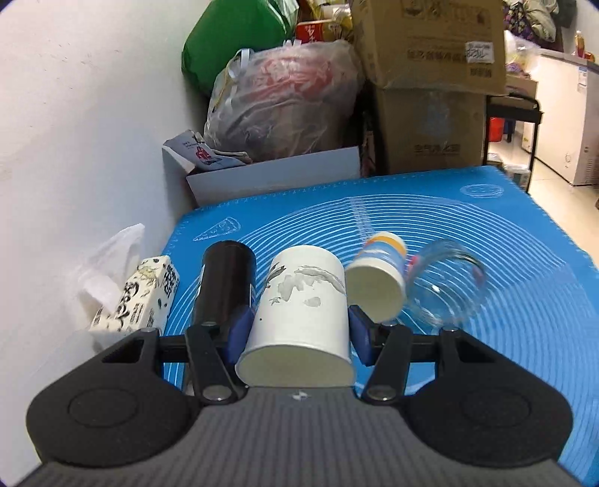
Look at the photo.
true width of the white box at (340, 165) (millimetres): 63
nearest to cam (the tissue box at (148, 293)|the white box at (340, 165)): tissue box
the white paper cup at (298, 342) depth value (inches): 4.0
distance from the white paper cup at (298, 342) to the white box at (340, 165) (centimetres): 46.3
